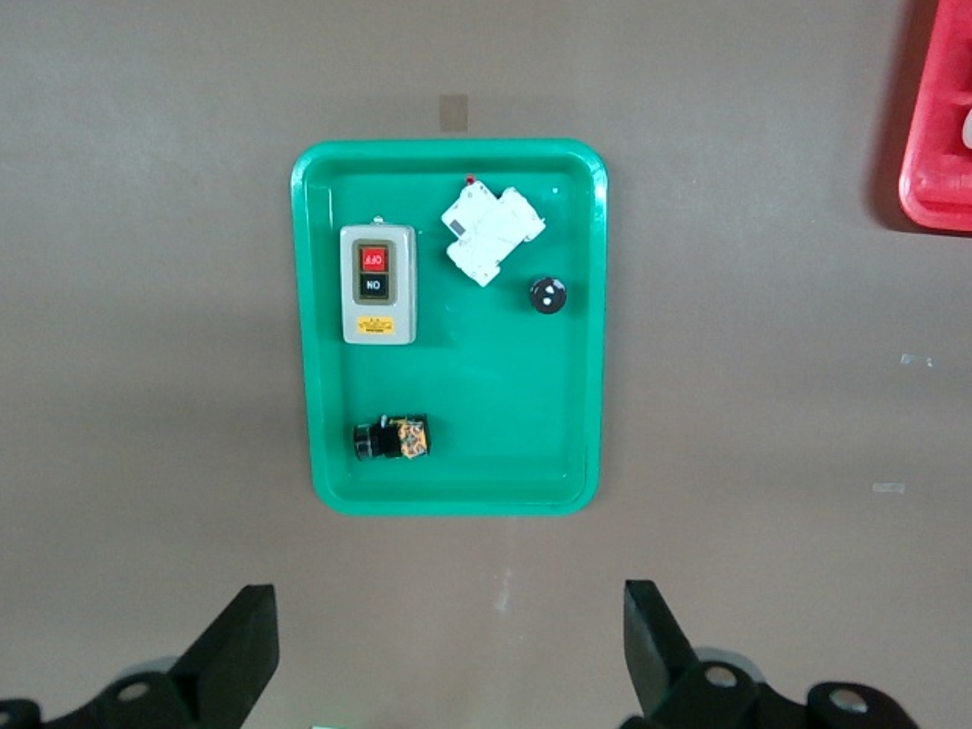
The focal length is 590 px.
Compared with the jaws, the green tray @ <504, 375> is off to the right.
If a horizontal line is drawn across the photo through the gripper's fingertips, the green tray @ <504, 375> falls above it.
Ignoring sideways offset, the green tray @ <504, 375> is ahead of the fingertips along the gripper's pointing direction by 0.382 m.
